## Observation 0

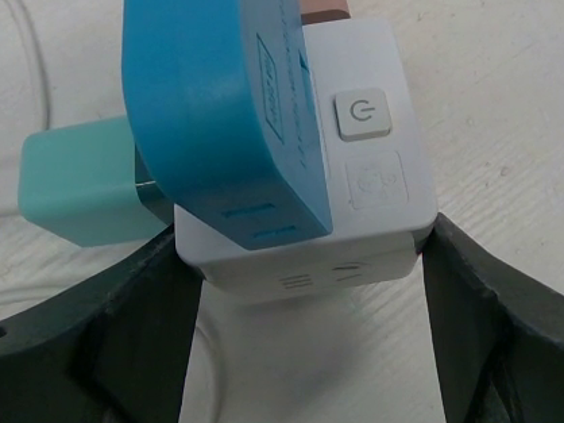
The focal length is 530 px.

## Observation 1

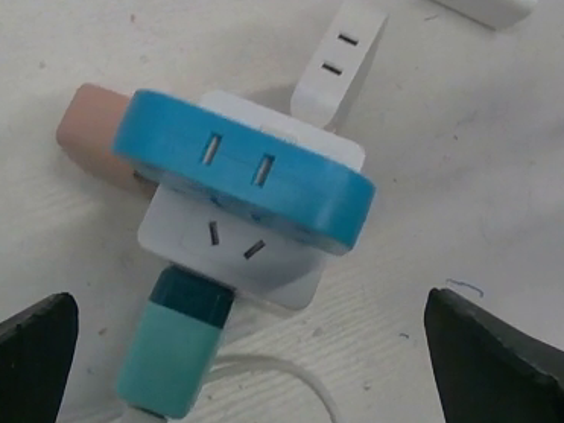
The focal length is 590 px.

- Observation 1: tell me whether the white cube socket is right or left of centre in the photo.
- left
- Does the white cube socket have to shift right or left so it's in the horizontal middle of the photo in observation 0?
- left
